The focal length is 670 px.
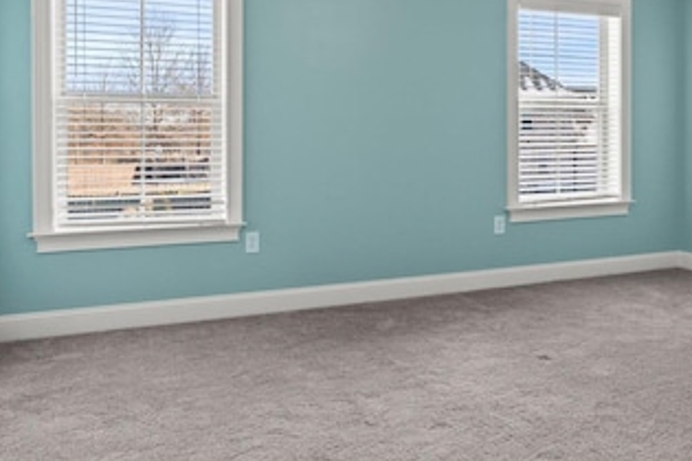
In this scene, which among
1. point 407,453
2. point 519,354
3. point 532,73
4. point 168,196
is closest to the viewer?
point 407,453

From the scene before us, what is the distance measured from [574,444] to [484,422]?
0.36 m

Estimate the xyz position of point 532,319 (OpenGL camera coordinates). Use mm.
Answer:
(1151, -534, -4063)

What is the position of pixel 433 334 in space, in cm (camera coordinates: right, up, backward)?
(51, -58, -383)

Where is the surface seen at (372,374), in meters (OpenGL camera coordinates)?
(0.14, -0.67, -3.26)

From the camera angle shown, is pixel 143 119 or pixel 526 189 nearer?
pixel 143 119

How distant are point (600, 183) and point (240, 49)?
302 centimetres

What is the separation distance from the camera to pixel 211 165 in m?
4.21

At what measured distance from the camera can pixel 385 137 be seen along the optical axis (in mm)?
4509

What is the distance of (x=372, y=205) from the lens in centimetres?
454

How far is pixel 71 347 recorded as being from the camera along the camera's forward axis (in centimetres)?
378

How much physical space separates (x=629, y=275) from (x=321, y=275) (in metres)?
2.48

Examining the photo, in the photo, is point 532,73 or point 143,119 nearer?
point 143,119

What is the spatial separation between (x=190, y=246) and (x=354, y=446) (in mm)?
2035

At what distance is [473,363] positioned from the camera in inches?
132

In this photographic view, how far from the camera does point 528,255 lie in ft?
16.3

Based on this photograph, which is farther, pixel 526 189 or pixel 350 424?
pixel 526 189

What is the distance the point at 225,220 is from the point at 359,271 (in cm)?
96

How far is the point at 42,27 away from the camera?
149 inches

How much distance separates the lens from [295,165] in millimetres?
4332

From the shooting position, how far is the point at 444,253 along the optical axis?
4.75m

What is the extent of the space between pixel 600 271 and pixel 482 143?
4.80ft

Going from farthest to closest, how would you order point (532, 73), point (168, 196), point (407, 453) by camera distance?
1. point (532, 73)
2. point (168, 196)
3. point (407, 453)
